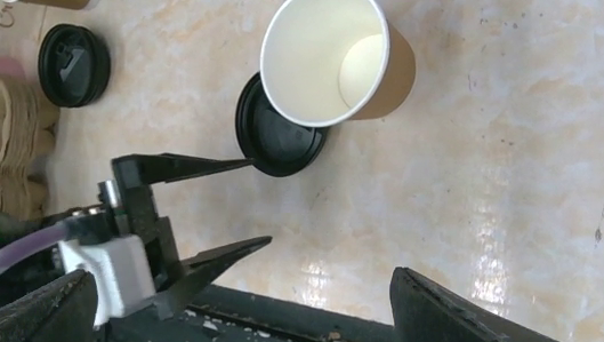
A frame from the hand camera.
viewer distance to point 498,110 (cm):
34
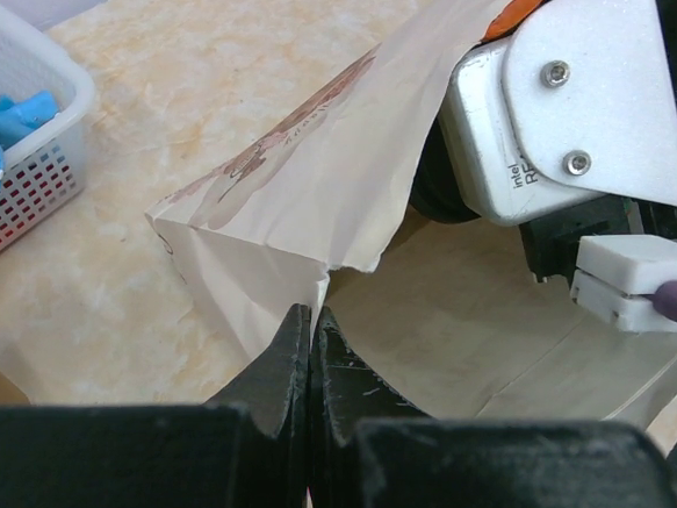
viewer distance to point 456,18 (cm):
13
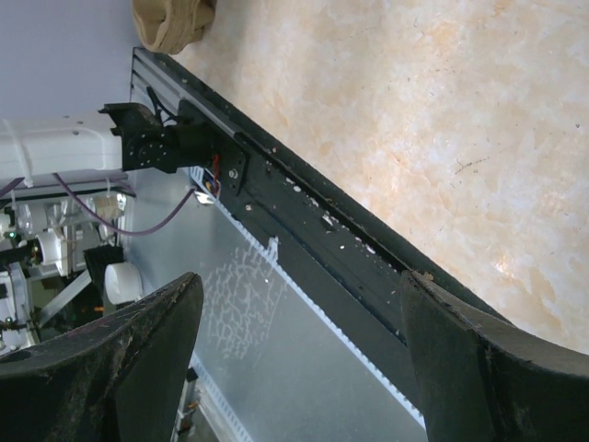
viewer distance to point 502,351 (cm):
8
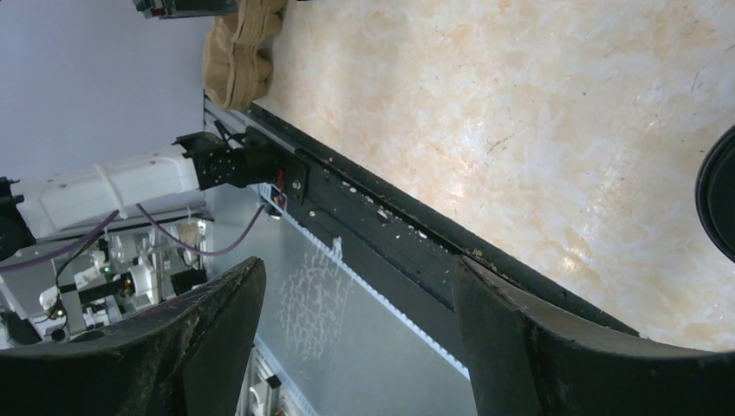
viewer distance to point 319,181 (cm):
57
